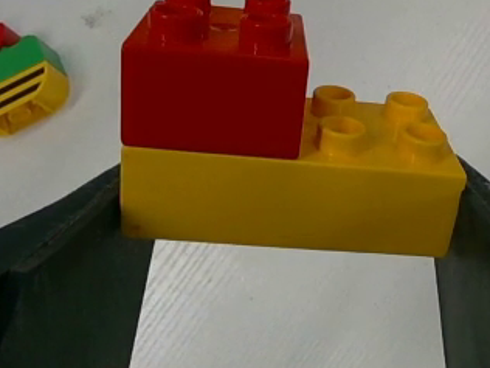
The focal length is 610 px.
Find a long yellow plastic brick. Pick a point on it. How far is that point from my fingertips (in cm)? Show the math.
Where the fingertips would meet: at (287, 170), depth ≈ 14.9 cm
Long yellow plastic brick: at (372, 184), depth ≈ 11.2 cm
Ahead = object depth − fingertip depth = 11.2 − 14.9 = -3.7 cm
Right of the fingertips ≈ 1.7 cm
Down from the fingertips ≈ -0.2 cm
Straight-line distance = √(ahead² + right² + down²) = √((-3.7)² + 1.7² + (-0.2)²) = 4.1 cm
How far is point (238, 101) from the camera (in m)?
0.104
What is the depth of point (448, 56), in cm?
38.4
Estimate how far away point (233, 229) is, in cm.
11.4
